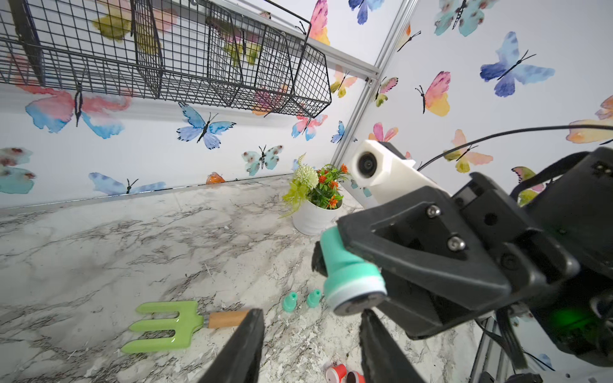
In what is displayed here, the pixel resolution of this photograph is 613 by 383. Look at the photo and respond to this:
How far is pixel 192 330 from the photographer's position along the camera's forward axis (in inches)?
13.68

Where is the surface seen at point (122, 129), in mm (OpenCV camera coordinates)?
(-379, -125, 434)

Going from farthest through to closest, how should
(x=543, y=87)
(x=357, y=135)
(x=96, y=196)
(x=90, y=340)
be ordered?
(x=357, y=135), (x=543, y=87), (x=96, y=196), (x=90, y=340)

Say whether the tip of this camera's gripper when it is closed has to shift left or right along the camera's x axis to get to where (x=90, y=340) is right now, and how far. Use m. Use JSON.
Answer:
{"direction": "left", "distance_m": 0.309}

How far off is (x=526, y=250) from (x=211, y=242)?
1.650 ft

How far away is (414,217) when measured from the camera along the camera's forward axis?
12.1cm

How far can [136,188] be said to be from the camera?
0.516 meters

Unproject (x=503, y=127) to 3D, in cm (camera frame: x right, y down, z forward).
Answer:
(50.9, -16.8, 56.3)

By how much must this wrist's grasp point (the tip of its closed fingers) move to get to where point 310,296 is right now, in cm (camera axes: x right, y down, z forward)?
(0.3, 14.9, 35.7)

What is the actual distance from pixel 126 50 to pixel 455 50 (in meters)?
0.781

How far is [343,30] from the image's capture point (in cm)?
60.1

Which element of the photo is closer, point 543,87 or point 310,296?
point 310,296

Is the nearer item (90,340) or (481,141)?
(90,340)

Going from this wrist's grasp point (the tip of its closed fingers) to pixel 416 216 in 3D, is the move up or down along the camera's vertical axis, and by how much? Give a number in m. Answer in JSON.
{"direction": "up", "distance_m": 0.039}

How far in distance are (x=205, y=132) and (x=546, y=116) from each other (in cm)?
82.6

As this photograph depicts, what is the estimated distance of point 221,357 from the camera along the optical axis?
2.62 inches

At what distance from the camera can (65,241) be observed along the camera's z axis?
378mm

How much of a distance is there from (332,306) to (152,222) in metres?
0.510

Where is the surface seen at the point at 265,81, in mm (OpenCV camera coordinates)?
(-110, -265, 536)

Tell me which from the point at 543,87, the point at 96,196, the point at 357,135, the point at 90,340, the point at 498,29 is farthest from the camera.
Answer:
the point at 357,135

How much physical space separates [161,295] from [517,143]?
857 mm

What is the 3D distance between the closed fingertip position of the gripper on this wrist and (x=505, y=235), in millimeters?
99

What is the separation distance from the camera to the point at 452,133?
64.8 centimetres

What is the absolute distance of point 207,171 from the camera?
613 mm

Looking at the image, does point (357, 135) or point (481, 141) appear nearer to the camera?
point (481, 141)

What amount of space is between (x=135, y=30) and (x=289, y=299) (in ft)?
1.682

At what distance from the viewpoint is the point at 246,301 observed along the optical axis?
0.418 metres
